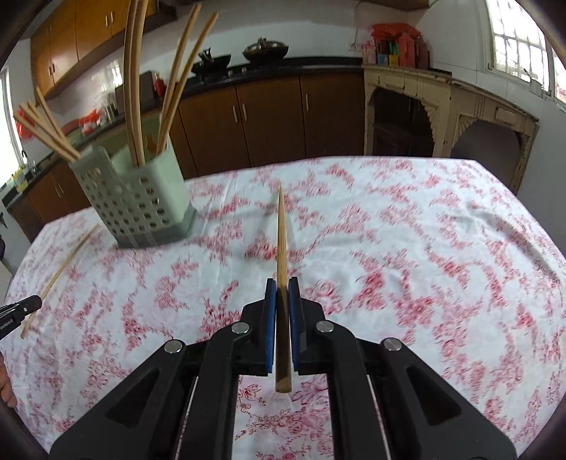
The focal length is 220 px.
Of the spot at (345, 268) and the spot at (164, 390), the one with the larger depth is the spot at (345, 268).
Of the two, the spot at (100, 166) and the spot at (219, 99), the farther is the spot at (219, 99).
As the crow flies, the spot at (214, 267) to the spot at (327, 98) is 129.3 cm.
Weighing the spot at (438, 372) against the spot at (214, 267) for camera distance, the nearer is the spot at (438, 372).
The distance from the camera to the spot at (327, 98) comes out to 113.8 cm.
